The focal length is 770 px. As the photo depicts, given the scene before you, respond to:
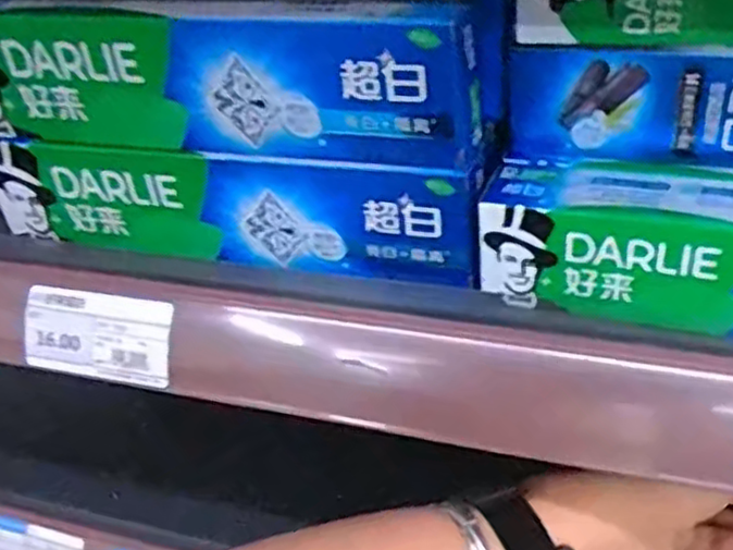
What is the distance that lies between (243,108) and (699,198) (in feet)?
0.58

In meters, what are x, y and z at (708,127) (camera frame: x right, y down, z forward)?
(0.126, -0.054, 0.277)

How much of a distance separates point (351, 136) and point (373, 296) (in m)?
0.07

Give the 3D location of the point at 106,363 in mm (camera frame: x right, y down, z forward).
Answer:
(-120, 41, 359)

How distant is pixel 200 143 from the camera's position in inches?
12.75

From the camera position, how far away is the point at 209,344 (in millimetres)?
348

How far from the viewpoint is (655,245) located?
26.6 cm

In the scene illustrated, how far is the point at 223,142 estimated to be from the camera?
0.32 m

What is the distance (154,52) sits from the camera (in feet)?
1.00

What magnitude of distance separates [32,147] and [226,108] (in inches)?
4.43

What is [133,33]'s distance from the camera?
12.25 inches

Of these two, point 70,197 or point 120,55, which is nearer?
point 120,55

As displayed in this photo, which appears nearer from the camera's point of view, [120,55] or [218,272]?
[120,55]

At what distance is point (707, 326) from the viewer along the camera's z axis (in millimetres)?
274

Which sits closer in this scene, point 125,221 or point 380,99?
point 380,99

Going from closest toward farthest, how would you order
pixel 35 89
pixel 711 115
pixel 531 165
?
pixel 711 115, pixel 531 165, pixel 35 89

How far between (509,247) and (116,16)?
0.18 meters

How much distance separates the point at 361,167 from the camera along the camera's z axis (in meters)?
0.30

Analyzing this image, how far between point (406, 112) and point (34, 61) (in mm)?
172

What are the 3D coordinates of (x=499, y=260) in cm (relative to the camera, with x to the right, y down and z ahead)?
(5.2, -0.6, 29.5)

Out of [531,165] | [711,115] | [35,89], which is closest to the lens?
[711,115]

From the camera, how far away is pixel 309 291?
0.33 metres

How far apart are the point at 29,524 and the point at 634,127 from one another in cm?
48.8
